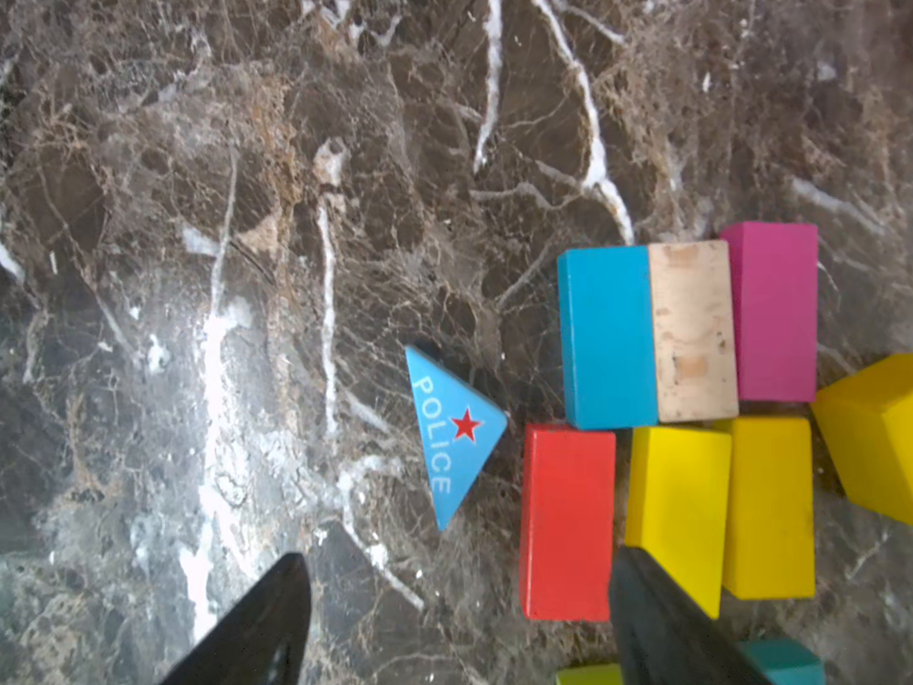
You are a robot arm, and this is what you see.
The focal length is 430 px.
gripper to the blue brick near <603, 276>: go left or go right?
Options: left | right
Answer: right
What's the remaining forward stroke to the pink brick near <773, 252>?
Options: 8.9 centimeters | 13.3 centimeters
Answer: 8.9 centimeters
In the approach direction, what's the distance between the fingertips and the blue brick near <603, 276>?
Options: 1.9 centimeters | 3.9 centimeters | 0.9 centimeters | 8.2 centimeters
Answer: 8.2 centimeters
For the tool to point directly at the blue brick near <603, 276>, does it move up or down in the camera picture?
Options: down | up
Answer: up
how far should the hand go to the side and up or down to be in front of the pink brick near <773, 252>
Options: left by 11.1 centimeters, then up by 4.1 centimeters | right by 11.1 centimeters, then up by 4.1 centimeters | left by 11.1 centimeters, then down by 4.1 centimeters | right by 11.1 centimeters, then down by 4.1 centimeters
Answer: right by 11.1 centimeters, then up by 4.1 centimeters
